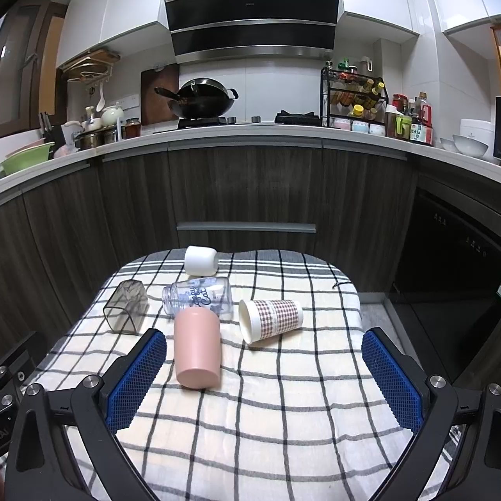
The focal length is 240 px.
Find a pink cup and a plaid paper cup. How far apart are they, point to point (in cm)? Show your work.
Pink cup: at (196, 325), depth ≈ 32.8 cm
Plaid paper cup: at (261, 318), depth ≈ 35.8 cm
Difference across the image ≈ 9.3 cm
Depth difference = 35.8 - 32.8 = 3.0 cm
Straight-line distance = √(difference across the image² + depth difference²) = √(9.3² + 3.0²) = 9.8 cm
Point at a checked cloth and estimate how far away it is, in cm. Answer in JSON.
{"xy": [298, 420], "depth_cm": 26.1}
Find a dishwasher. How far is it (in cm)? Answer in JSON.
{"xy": [462, 263], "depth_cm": 53.6}
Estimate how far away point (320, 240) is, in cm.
99.6
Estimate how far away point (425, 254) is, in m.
0.76
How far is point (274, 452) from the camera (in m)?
0.22
